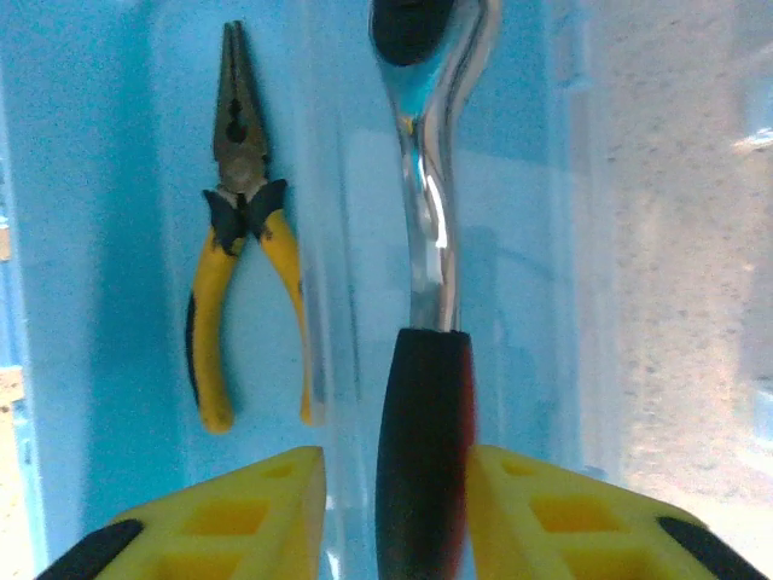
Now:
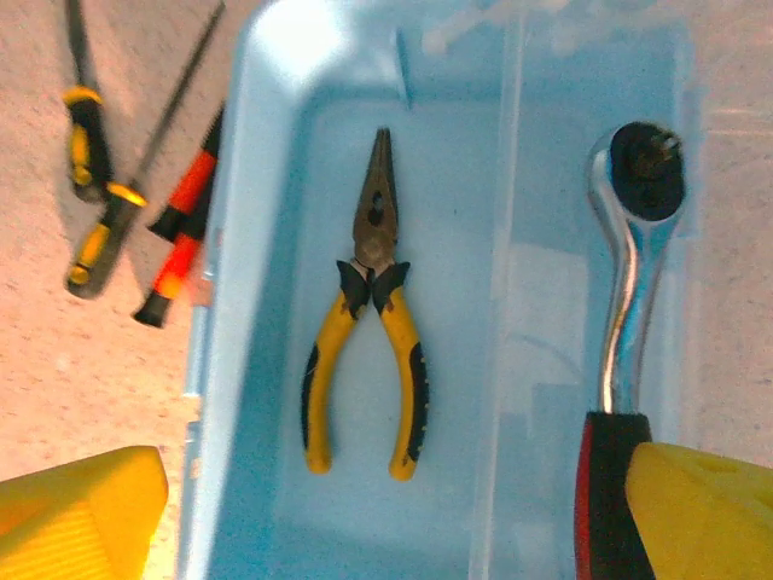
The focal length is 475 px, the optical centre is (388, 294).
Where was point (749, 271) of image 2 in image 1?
[605, 32]
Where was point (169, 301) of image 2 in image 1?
out of view
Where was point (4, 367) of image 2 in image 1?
out of view
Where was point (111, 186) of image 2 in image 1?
out of view
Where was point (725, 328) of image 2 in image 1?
[572, 99]
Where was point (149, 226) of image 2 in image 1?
out of view
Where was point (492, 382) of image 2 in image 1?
[309, 164]
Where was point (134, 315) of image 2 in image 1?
out of view
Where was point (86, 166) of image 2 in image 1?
out of view
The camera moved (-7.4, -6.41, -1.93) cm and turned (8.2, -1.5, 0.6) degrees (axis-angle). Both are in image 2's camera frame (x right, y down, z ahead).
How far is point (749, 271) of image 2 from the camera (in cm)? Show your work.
Same point in image 1: (605, 32)
Lens distortion: small
With the camera's turn undone = (605, 32) rotated by (-8.2, 1.5, -0.6) degrees = (603, 110)
Shift in y = 110 - 271 = -161 px
Pixels from centre = 110 - 294 = -184 px
Depth = (focal length * move down - pixels from centre * move ahead) / shift = (475 * (-6.41) - (-184) * (-1.93)) / (-161) = (-3044.75 - 355.12) / (-161) = -3399.87 / (-161) = 21.1 cm
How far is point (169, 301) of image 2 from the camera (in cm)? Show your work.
Same point in image 1: out of view, so can't triangulate
Depth by eye: about 23.6 cm
